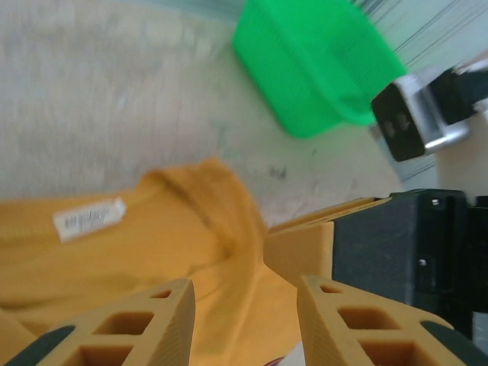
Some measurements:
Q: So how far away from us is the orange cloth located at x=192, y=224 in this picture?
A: 0.248 meters.
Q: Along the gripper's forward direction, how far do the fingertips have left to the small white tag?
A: 0.105 meters.
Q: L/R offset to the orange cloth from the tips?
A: Left: 0.042 meters.
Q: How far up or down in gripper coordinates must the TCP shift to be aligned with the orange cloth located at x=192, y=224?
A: Down: 0.069 meters.
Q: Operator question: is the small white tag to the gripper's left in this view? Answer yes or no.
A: Yes.
